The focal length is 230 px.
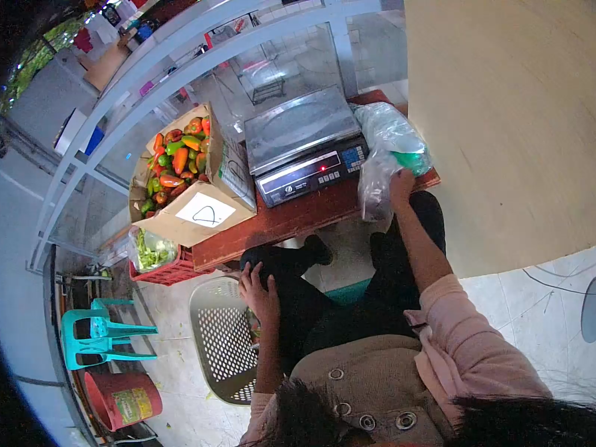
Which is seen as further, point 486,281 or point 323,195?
point 486,281

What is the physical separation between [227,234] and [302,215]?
266mm

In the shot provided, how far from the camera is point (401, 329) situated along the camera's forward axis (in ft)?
1.227

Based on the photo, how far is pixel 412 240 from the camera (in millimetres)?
428

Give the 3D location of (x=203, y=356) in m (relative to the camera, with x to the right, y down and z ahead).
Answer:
(-0.362, 0.483, 0.685)

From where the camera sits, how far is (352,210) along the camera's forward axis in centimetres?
64.4

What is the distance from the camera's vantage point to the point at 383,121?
632 mm

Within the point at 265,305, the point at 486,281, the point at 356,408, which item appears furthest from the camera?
the point at 486,281

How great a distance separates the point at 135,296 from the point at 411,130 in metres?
2.038

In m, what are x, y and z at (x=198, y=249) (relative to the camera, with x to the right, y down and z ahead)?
(-0.361, 0.093, 0.766)

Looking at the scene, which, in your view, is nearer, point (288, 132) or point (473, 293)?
point (288, 132)

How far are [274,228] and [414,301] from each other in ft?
1.471

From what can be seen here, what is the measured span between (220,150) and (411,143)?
546 mm

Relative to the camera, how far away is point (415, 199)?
0.525m

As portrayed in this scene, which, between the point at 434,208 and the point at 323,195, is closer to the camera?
the point at 434,208

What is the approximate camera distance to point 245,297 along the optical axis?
1.765 feet

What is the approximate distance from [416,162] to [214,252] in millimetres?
714

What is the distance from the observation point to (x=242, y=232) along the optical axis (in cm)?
72.9

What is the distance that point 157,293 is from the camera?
132.6cm

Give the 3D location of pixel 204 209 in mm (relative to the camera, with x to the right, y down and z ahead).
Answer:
(-258, -36, 594)

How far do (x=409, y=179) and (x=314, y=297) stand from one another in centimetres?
40.5

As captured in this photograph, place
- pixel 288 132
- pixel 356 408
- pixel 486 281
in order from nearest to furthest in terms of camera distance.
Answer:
pixel 356 408
pixel 288 132
pixel 486 281

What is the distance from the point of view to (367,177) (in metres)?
0.551
